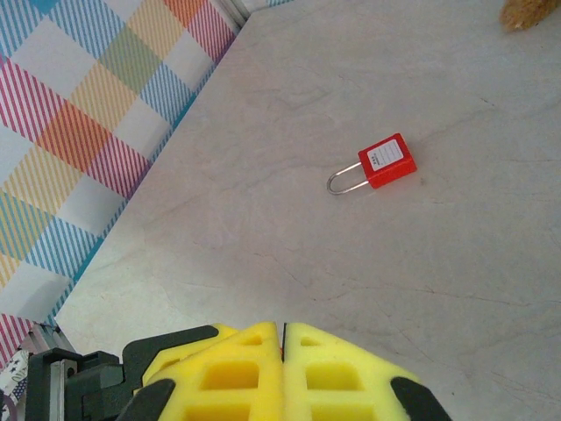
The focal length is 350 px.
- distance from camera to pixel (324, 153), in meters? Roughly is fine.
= 0.41
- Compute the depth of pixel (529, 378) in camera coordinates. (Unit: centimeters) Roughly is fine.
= 21
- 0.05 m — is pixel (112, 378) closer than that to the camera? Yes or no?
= no
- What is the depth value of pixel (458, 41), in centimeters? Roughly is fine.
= 38
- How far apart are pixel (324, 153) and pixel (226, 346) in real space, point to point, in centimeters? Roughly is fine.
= 35
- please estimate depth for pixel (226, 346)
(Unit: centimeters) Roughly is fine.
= 8
